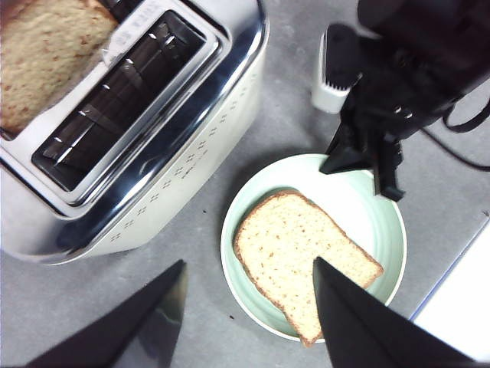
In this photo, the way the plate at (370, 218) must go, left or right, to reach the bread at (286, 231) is left.
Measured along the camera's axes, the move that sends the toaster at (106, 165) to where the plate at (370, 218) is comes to 23.3 cm right, 5.1 cm down and 17.1 cm forward.
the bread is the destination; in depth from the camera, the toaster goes farther
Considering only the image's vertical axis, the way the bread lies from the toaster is down.
